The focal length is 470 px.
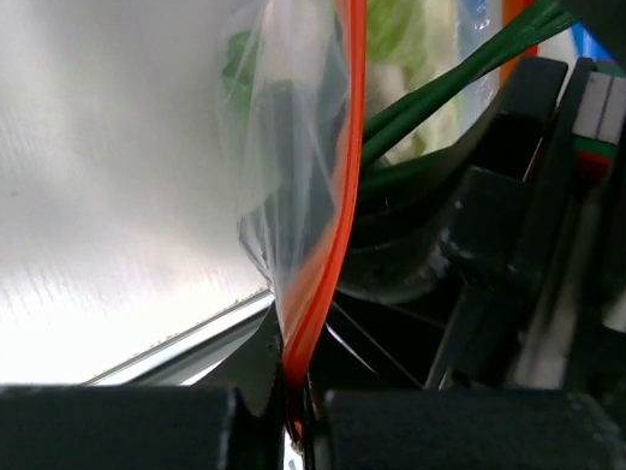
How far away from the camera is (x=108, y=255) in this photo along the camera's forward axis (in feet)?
0.770

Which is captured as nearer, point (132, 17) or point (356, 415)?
point (356, 415)

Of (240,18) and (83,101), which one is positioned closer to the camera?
(83,101)

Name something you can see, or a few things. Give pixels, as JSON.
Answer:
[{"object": "food", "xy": [409, 17]}]

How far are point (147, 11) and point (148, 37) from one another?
1.2 centimetres

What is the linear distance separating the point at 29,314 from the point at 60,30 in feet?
0.428

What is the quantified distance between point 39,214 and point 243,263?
11.5 cm

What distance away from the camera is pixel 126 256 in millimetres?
240

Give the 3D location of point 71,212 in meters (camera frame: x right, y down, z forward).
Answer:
(-0.116, -0.011, 0.221)

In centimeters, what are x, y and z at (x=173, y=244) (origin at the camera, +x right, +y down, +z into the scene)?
(-7.7, 0.5, 25.6)

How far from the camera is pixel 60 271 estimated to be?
22.1 centimetres

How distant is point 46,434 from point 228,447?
0.013 m

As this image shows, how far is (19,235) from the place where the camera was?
0.683ft

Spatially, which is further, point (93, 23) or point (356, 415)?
point (93, 23)

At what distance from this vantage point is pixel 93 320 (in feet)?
0.768

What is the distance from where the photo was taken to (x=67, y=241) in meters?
0.222

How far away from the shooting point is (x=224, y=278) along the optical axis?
0.279 metres

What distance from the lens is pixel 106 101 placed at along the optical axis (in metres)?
0.224
